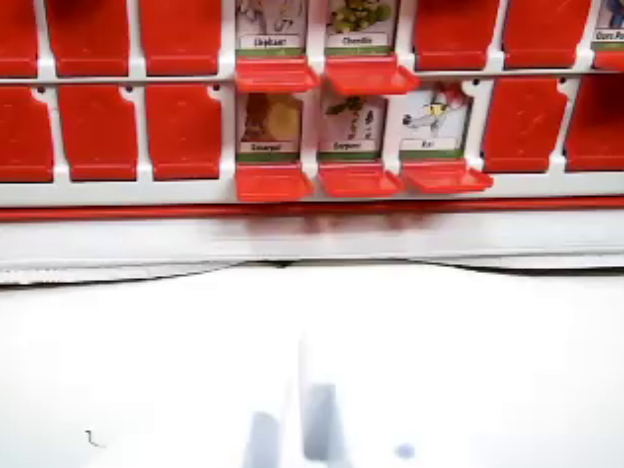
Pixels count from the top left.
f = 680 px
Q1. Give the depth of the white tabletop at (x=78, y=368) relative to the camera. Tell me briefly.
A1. 10.1 inches, roughly.

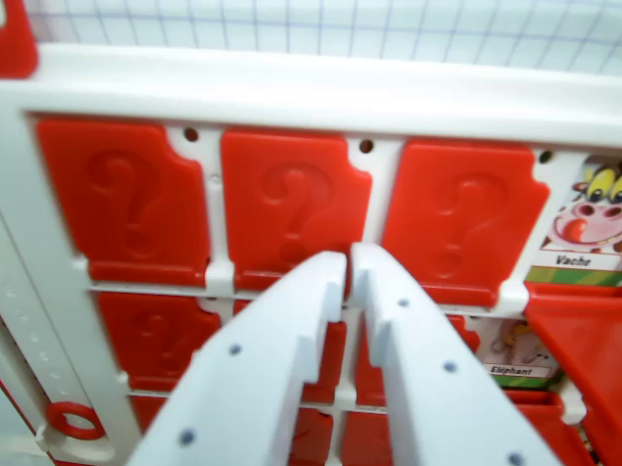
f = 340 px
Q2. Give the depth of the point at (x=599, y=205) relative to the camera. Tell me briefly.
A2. 2.7 inches, roughly.

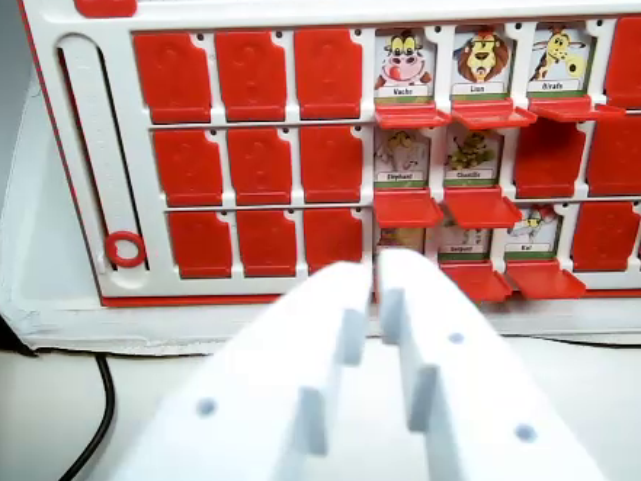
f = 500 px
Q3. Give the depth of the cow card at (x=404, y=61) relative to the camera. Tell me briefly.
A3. 8.1 inches, roughly.

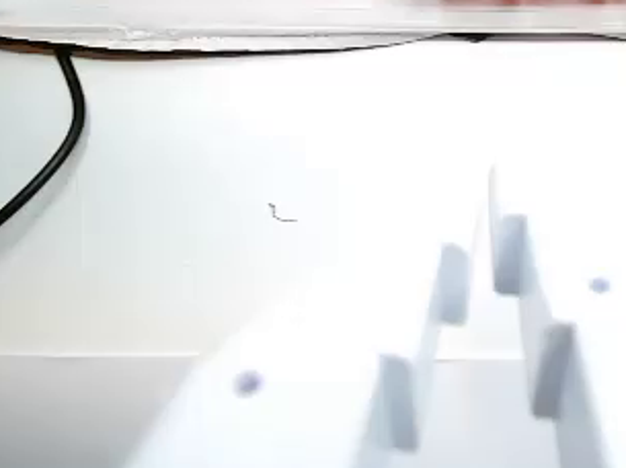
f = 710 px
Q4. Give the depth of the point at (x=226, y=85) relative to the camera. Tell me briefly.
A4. 10.8 inches, roughly.

